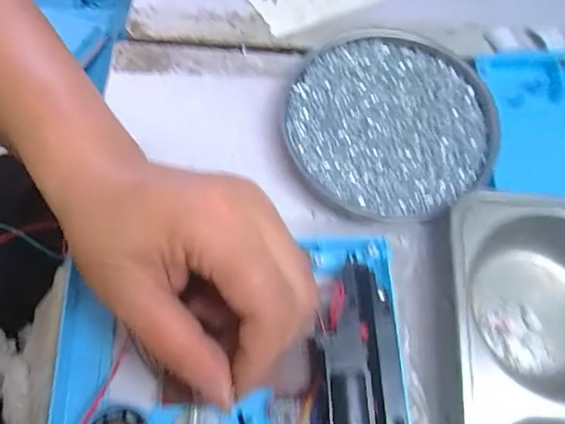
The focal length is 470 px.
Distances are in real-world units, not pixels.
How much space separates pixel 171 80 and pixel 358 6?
150 mm

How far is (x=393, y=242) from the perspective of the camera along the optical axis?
10.00 inches

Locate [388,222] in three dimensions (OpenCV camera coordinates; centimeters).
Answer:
(6.1, 0.6, 26.8)

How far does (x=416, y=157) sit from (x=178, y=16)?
0.652 feet

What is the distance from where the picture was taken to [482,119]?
0.306 meters

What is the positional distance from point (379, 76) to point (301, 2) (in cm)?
9.1

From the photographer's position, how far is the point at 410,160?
302mm

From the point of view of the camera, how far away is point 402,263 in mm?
254

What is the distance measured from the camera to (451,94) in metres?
0.312

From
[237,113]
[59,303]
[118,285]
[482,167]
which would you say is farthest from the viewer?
[237,113]

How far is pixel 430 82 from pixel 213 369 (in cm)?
23.8

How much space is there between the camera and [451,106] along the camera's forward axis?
311 mm

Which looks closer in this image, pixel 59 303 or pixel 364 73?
pixel 59 303

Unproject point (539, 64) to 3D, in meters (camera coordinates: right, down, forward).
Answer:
(0.179, -0.103, 0.328)

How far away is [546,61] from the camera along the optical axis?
0.327 m

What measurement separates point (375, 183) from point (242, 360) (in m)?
0.158

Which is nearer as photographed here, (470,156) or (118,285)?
(118,285)

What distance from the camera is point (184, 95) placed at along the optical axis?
0.330 metres

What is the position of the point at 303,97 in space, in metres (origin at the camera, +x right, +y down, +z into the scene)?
(0.014, -0.075, 0.310)

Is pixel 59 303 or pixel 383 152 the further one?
pixel 383 152

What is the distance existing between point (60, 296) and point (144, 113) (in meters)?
0.152

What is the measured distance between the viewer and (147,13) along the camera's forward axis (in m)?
0.344

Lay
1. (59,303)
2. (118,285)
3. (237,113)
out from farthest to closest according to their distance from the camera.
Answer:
(237,113), (59,303), (118,285)
